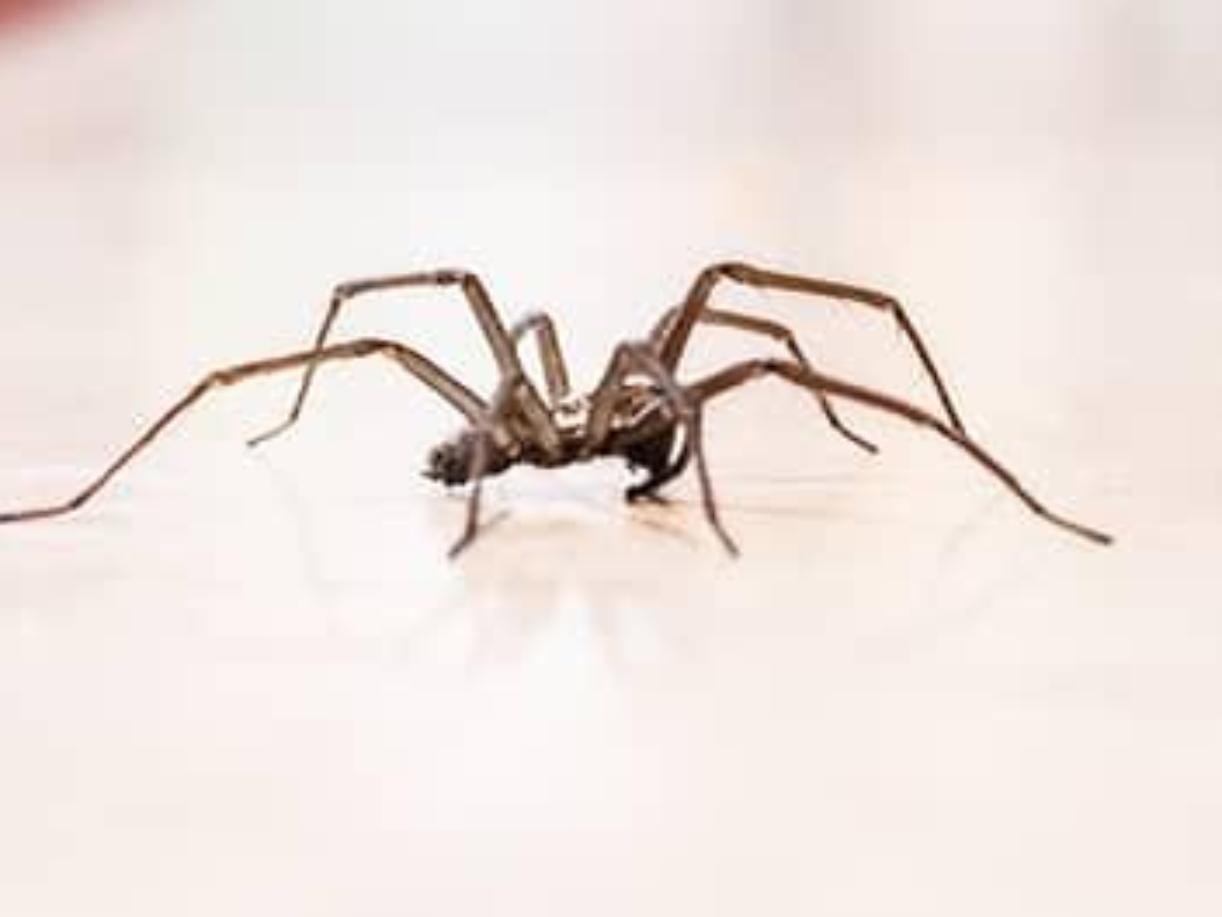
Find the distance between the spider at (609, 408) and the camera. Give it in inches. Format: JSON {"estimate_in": 12.6}
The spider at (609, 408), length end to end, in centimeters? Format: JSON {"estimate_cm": 6.0}
